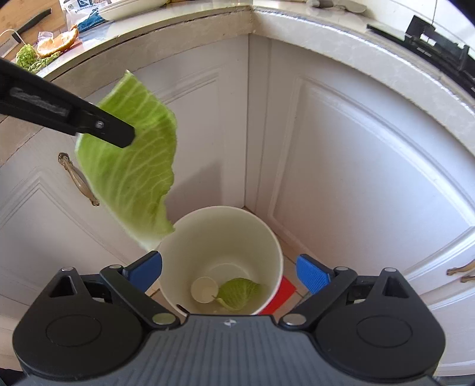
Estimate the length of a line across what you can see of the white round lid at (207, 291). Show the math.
True span ≈ 7.4 cm
Opposite edges: (191, 283), (216, 296)
Span in the image = √((216 − 191)² + (296 − 283)²) = 28 px
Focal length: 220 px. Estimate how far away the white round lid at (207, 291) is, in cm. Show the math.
Depth = focal length × true span / span in the image = 220 × 7.4 / 28 = 58.1 cm
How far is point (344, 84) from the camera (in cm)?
27.9
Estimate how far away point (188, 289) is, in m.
0.543
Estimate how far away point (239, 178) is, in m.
0.719
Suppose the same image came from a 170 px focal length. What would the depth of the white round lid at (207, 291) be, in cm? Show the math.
Depth = focal length × true span / span in the image = 170 × 7.4 / 28 = 44.9 cm
